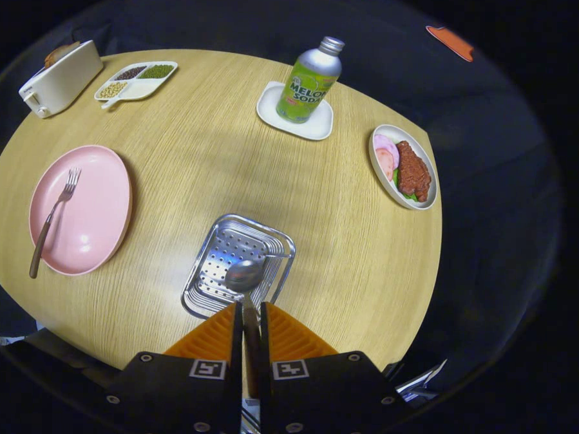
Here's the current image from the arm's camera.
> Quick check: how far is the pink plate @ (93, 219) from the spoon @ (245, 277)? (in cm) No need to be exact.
Best guess: 23 centimetres.
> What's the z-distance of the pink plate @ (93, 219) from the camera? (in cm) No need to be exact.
Estimated at 19 centimetres.
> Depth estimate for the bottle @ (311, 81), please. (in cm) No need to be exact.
Around 21 centimetres.
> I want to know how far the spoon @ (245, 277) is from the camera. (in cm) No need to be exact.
I'd say 23 centimetres.
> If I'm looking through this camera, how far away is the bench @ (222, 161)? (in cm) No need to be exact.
The depth is 27 centimetres.
